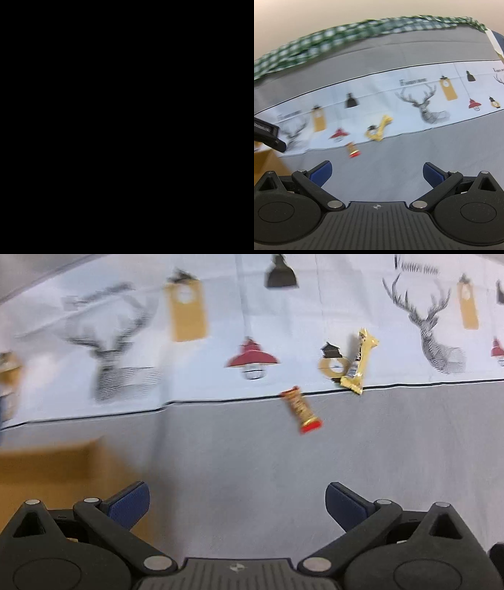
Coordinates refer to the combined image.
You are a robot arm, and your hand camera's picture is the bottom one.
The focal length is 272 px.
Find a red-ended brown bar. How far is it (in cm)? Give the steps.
Pixel: (300, 410)
Opposite edges: (290, 388), (313, 430)
Span in the image = sqrt((313 - 290)^2 + (430 - 388)^2) = 48 px
Physical span: about 6.9 cm
Depth = focal length * physical span / span in the image = 272 * 6.9 / 48 = 39.1 cm
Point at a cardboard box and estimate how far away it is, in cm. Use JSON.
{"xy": [24, 477], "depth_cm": 27.8}
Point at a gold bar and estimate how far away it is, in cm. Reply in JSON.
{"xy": [359, 362], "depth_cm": 38.3}
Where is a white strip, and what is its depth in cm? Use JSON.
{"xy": [210, 296], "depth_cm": 42.4}
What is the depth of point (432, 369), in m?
0.410
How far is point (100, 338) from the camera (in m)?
0.440
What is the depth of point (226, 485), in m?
0.330
